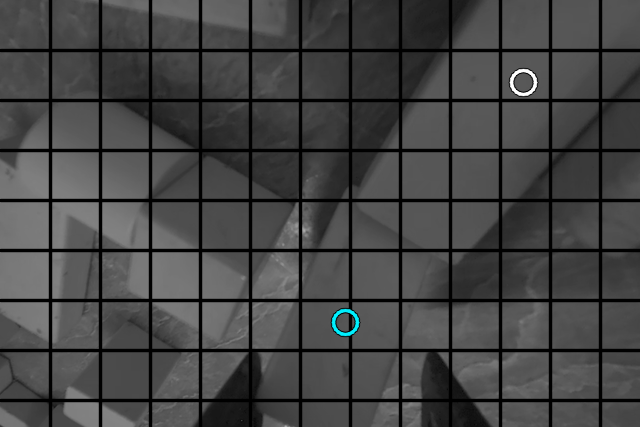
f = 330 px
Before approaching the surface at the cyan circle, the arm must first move 0.0in to the right and 1.0in up.
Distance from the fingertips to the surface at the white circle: 3.3in.
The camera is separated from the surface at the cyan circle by 3.1in.
